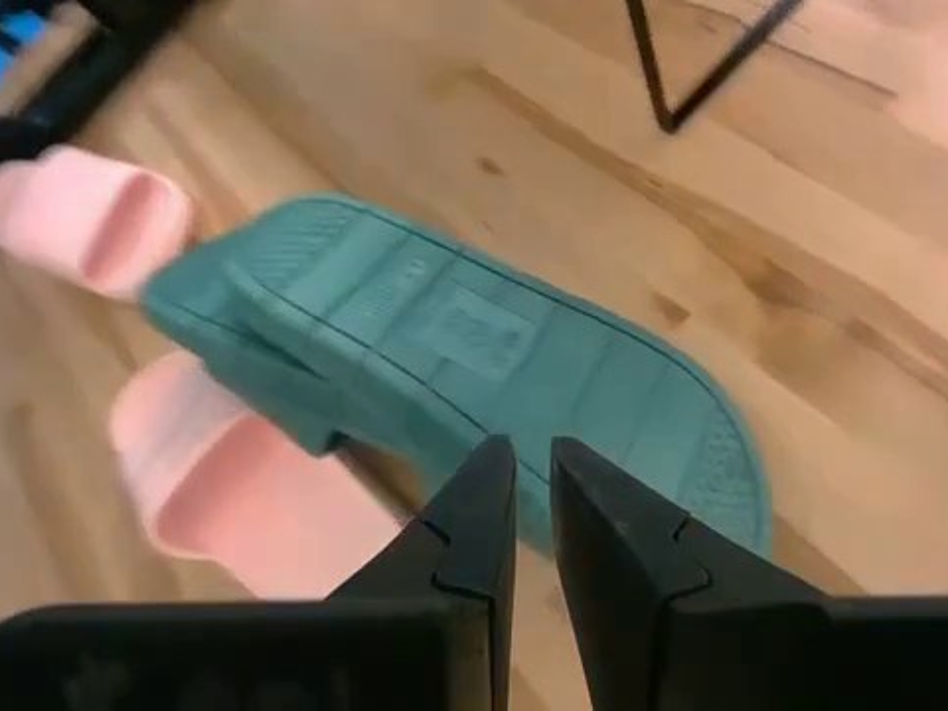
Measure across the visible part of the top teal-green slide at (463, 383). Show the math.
True span ≈ 28.3 cm
Opposite edges: (183, 255), (770, 524)
Span in the image = √((770 − 183)² + (524 − 255)²) = 646 px
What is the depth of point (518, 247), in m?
0.361
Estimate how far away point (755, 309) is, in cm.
30.1
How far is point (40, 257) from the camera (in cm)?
44.1
